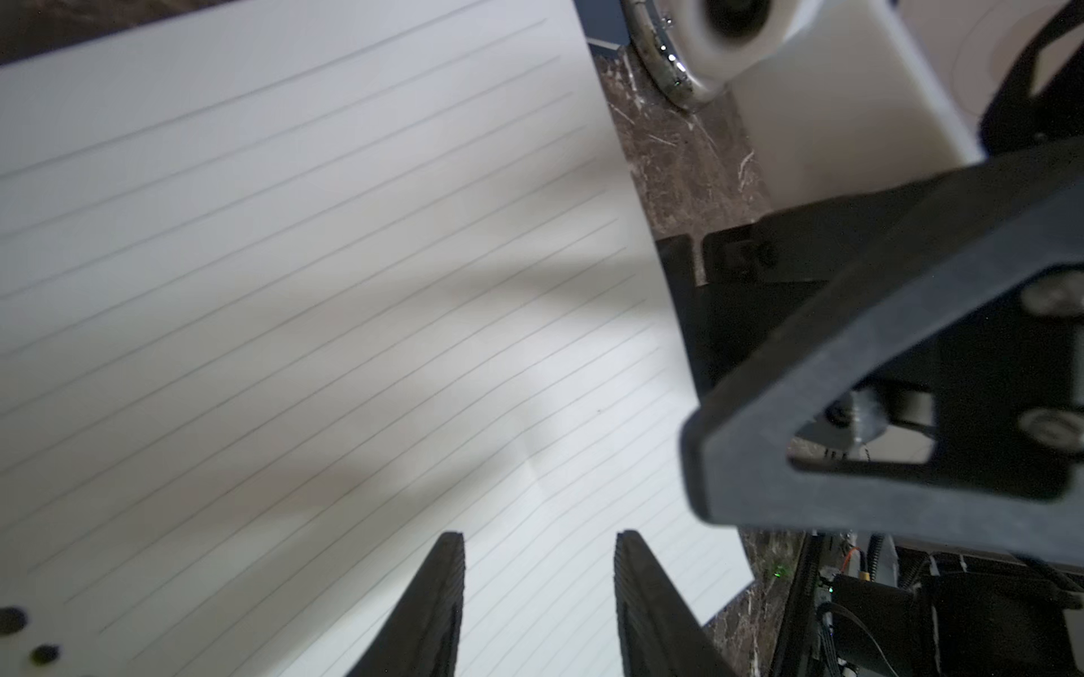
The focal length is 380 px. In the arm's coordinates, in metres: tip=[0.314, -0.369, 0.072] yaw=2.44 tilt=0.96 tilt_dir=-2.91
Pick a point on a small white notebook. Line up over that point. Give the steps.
Small white notebook: pixel (340, 339)
Going straight down, the gripper lands at: (451, 524)
Offset right in the picture ≈ -0.042 m
Offset up in the picture ≈ 0.052 m
Picture right, in the arm's axes = (cos(yaw), sin(yaw)) = (cos(2.44), sin(2.44)) = (-0.764, 0.645)
Picture up, in the arm's axes = (-sin(yaw), cos(yaw)) = (-0.645, -0.764)
Move = offset right × picture right + offset up × picture up = -0.042 × (-0.764, 0.645) + 0.052 × (-0.645, -0.764) = (-0.001, -0.067) m
New position = tip + move = (0.314, -0.369) + (-0.001, -0.067) = (0.313, -0.436) m
Length of the move = √((-0.001)² + (-0.067)²) = 0.067 m
Already lined up (within 0.02 m)? 0.067 ≥ 0.02, so no
